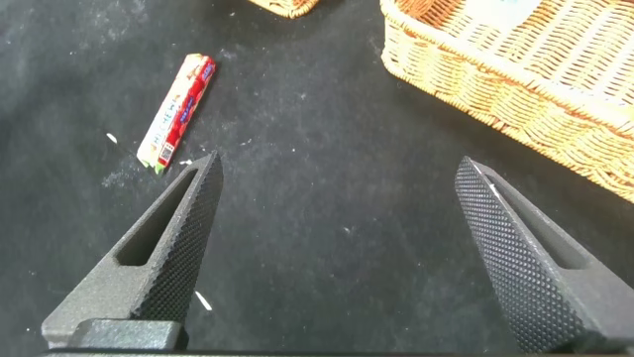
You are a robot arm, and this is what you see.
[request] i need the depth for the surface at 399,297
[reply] 239 millimeters
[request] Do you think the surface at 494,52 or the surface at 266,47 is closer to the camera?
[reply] the surface at 494,52
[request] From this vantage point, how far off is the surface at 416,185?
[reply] 264 millimeters
